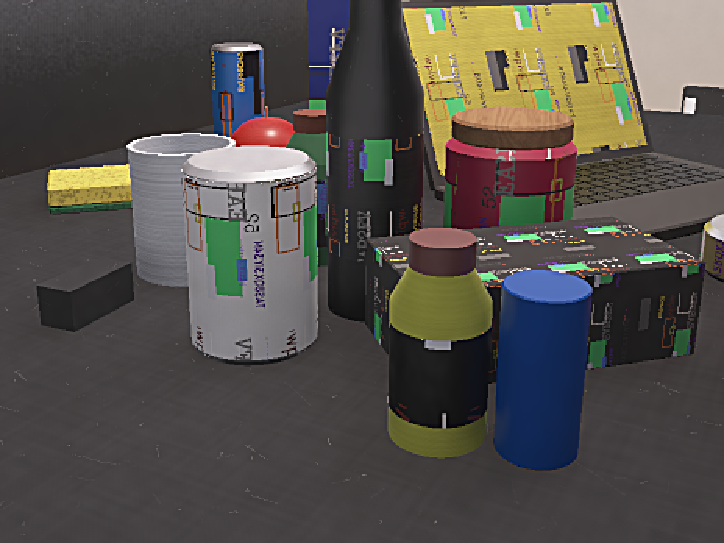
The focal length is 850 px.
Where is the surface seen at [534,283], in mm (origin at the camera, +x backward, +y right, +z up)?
(-370, 75, -5)

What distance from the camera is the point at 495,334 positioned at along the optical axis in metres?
0.443

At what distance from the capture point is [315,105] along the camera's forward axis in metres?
0.832

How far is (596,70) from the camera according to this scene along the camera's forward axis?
91.3 cm

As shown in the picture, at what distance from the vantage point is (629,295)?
460 mm

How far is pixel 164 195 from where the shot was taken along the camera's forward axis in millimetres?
562

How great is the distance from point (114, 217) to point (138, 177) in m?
0.183

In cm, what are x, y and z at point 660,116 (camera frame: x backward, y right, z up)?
(-122.5, 43.5, 22.6)

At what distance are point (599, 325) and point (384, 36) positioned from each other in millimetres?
201

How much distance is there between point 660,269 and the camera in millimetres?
460

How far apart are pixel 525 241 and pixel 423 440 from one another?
0.535 feet

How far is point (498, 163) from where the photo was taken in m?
0.532

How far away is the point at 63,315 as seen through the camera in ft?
1.680

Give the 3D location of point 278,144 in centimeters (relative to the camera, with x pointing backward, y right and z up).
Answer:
(-78.8, -7.8, 11.9)

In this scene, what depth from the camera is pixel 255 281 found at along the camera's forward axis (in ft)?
1.479
